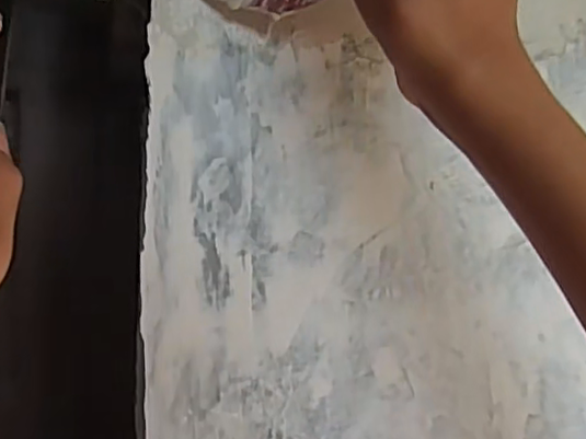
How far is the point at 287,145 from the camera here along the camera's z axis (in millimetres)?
325

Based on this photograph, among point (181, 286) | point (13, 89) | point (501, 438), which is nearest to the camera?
point (181, 286)

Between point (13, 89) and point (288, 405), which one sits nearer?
point (288, 405)

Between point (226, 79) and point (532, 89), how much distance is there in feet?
0.471

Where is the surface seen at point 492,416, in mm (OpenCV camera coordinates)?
(98, 96, 354)

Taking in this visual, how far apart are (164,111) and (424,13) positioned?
0.136 m

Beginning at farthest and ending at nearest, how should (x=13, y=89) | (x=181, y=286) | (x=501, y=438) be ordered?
(x=13, y=89) → (x=501, y=438) → (x=181, y=286)

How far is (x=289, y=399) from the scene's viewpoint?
0.335 meters

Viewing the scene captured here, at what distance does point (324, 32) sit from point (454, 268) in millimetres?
131

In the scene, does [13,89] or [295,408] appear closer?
[295,408]

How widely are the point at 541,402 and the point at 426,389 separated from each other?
60mm

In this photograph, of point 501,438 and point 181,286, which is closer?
point 181,286

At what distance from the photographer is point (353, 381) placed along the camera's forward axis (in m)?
0.340

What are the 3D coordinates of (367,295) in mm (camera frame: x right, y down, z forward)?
(35, 36, 338)

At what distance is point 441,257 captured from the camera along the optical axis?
344 millimetres

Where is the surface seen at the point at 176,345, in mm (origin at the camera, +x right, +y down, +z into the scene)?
(-54, 58, 323)

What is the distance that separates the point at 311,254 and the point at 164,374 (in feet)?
0.288

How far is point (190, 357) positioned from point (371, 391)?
3.51 inches

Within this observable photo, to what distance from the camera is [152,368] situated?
0.321 metres

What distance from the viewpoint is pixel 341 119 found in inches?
12.94

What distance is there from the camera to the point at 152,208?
315mm

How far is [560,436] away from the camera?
35.9 centimetres

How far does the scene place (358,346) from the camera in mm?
339
